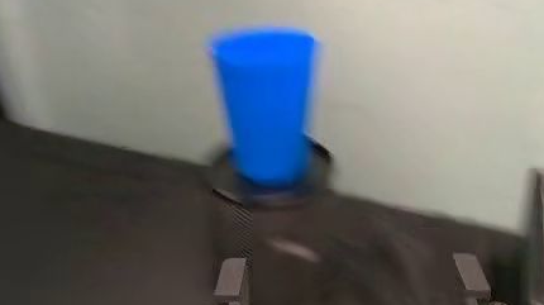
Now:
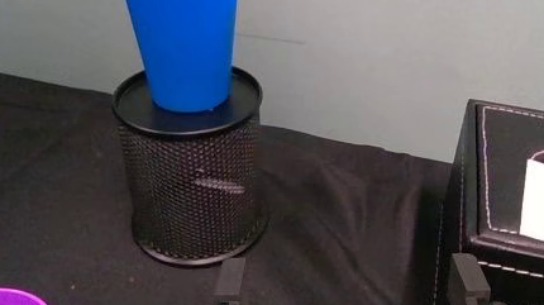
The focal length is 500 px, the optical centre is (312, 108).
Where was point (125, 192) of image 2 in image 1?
[209, 253]
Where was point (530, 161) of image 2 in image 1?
out of view
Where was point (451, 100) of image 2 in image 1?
[524, 169]
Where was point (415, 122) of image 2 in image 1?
[488, 191]
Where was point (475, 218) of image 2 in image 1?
[534, 281]
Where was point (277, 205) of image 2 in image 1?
[347, 269]
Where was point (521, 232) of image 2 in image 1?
out of view
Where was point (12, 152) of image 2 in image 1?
[112, 214]
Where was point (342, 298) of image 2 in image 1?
out of view
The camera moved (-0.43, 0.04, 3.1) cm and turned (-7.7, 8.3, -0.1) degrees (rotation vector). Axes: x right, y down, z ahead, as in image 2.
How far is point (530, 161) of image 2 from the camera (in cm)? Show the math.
Match in image 1: out of view, so can't triangulate
Estimated depth: about 25.5 cm
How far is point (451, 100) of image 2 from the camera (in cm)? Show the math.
Match in image 1: (524, 169)
Lens distortion: small
Corrected for the turn = (524, 169) rotated by (7.7, -8.3, 0.1) degrees = (442, 100)
Shift in x = 442 - 451 = -9 px, too small to triangulate
Estimated depth: about 71.1 cm
